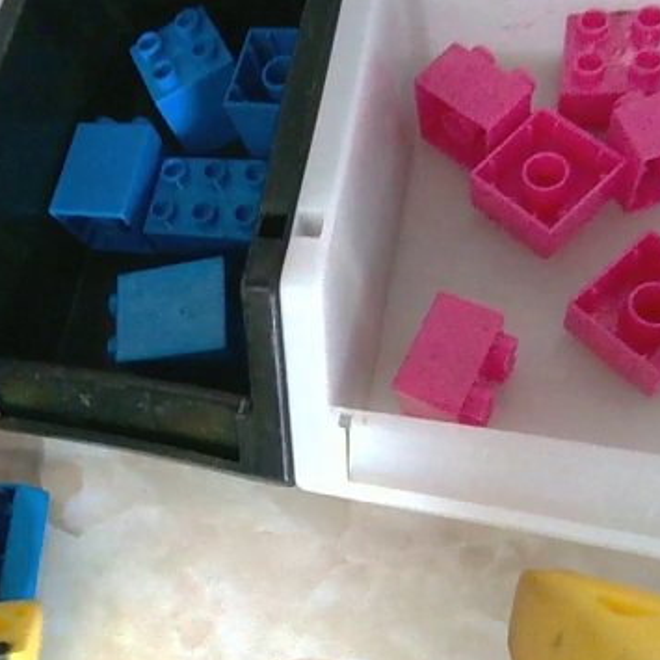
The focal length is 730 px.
Input: In this photo, which way should my eyes move to go from the blue lego at [186, 62] to the pink lego at [657, 309], left or right?
Output: right
Input: Suppose a calibration error shifted a marker from the blue lego at [186, 62] to the pink lego at [657, 309]. In which direction is the shift, right or left?
Output: right
Input: If paint floods the photo upward from the bottom, does the blue lego at [186, 62] stay clear of it longer than the blue brick at [112, 164]?
Output: yes
Input: If detections are sorted by top-left-origin y in ascending order, which comes first, the blue lego at [186, 62] or the blue brick at [112, 164]?
Output: the blue lego
Input: Turning the photo upside down by spinning it 180 degrees, on which side would the blue brick at [112, 164] appear, left or right?
Output: right
